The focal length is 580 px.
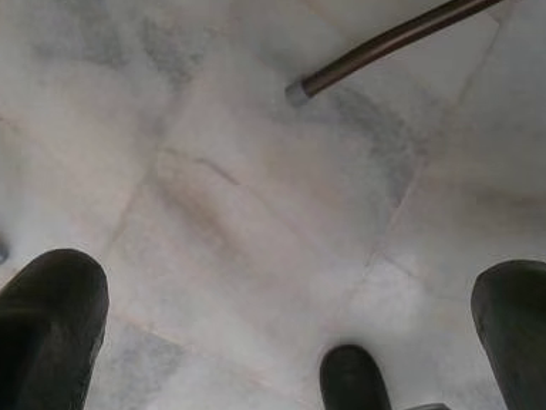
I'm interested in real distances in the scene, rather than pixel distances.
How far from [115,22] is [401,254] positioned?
0.415 m

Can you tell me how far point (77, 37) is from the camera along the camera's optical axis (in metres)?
0.677

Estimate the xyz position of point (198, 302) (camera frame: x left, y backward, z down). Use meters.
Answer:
(0.082, -0.631, 0.107)

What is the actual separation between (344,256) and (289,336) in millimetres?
105

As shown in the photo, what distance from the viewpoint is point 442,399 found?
0.613 metres

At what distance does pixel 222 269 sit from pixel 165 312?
7.8 cm

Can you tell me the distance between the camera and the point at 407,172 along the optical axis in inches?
25.38

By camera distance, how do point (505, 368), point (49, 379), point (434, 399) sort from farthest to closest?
point (434, 399) → point (505, 368) → point (49, 379)

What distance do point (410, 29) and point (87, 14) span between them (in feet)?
1.193

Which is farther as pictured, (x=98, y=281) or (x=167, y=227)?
(x=167, y=227)

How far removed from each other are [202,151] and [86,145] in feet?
0.437

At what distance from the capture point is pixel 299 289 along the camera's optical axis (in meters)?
0.630

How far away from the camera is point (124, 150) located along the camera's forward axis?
657mm

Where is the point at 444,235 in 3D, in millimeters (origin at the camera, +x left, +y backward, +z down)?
(-185, -634, 34)

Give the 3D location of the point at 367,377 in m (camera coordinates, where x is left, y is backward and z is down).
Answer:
(-0.097, -0.585, 0.177)

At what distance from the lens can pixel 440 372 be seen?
616 mm

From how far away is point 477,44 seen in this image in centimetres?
66.0

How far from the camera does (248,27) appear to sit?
2.204 feet

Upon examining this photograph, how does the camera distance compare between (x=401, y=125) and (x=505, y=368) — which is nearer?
(x=505, y=368)

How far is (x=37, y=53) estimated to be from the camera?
676mm

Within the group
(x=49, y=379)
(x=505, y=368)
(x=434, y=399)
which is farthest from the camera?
(x=434, y=399)

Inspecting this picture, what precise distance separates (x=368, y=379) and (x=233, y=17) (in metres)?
0.423
